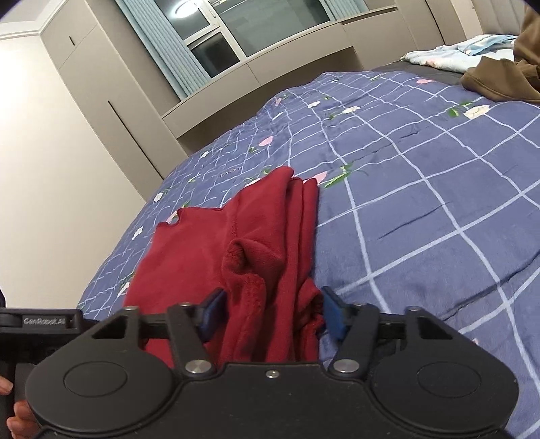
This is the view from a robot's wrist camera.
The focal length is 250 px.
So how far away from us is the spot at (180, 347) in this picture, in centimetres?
The depth is 6.4 centimetres.
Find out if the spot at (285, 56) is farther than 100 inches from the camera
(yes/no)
No
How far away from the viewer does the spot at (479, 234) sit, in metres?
0.120 metres or so.
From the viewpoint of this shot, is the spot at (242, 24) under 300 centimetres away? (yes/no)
Yes
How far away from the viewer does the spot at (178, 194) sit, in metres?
Somewhere near 0.655 metres.
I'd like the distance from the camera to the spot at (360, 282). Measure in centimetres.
Around 14.8 centimetres.
